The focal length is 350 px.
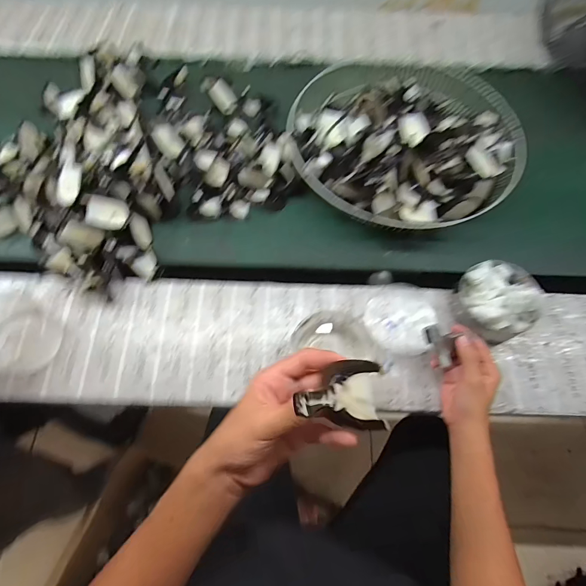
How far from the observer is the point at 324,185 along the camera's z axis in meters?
0.632

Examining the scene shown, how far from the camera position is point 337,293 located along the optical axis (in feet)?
1.973

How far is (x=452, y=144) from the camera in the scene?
0.635m

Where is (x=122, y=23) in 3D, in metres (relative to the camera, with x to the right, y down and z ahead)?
(-0.419, -0.661, 0.870)

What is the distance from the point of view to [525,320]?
1.787 feet

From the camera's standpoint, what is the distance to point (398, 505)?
2.206ft

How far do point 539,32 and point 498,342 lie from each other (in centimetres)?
80.2

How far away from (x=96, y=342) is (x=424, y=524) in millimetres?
656

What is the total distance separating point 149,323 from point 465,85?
81.5 cm

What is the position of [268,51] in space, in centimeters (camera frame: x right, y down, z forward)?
(-6.1, -59.1, 86.6)

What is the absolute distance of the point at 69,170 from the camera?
2.032 feet

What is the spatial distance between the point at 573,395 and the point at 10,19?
1480 millimetres

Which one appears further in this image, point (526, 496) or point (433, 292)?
point (526, 496)

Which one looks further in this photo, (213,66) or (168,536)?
(213,66)

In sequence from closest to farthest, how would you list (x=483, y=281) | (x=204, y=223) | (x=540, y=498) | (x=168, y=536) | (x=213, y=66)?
1. (x=168, y=536)
2. (x=483, y=281)
3. (x=204, y=223)
4. (x=213, y=66)
5. (x=540, y=498)

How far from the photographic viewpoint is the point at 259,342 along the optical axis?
0.566 metres

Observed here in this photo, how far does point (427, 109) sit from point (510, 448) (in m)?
1.544

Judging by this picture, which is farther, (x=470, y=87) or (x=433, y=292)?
(x=470, y=87)

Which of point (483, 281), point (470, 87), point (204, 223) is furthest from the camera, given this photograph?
point (470, 87)

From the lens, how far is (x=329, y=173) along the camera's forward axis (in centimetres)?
64.4

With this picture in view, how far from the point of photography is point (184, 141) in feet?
2.260

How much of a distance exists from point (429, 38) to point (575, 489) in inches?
66.19

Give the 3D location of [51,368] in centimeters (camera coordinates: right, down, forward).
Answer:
(-37.5, 11.6, 54.9)
